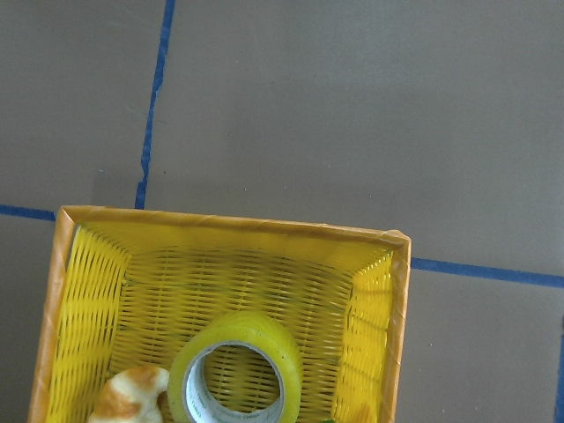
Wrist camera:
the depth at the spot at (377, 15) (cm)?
Around 39.1 cm.
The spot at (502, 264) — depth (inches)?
Around 14.3 in.
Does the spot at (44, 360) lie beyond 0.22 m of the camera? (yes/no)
Yes.
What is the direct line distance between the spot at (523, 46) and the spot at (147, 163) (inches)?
Around 14.7 in.
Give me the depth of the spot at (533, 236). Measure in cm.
Around 36.2 cm.
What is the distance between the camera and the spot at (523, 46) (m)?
Around 0.374 m.
